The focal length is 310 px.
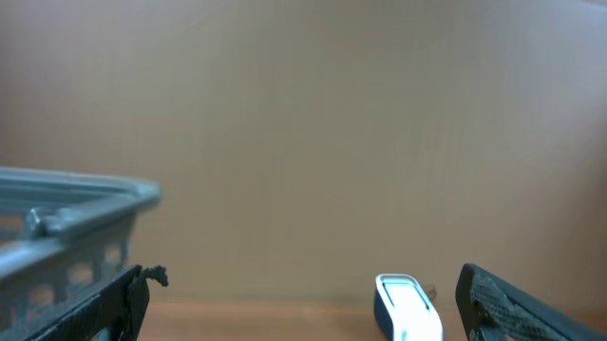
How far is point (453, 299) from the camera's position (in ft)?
2.337

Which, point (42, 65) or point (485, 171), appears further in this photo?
point (485, 171)

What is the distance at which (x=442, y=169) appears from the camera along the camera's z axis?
0.681m

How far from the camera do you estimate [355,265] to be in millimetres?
683

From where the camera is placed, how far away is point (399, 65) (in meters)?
0.649

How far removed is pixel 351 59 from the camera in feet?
2.095

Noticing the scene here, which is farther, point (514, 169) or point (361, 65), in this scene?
point (514, 169)

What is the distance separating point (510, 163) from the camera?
0.694 metres

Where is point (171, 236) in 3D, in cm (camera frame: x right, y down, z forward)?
(-27.2, 13.7, 63.2)

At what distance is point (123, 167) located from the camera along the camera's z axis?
2.000 feet

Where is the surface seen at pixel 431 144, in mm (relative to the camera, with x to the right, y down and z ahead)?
(281, -56, 673)

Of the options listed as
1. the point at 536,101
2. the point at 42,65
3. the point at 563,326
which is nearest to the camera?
the point at 563,326

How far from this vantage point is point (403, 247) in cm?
69.0

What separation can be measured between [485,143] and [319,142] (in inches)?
14.78

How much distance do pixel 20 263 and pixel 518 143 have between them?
83.2cm

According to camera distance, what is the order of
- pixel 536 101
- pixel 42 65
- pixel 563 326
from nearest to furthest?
pixel 563 326, pixel 42 65, pixel 536 101

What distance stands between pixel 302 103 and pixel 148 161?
0.332 metres

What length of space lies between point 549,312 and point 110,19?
741 millimetres

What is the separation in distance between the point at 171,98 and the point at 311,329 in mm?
522

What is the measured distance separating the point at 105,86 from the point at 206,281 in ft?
1.439

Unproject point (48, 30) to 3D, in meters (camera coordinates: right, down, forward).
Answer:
(-0.477, -0.261, 0.572)

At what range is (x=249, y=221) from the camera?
64.9 centimetres

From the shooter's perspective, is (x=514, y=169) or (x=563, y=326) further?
(x=514, y=169)
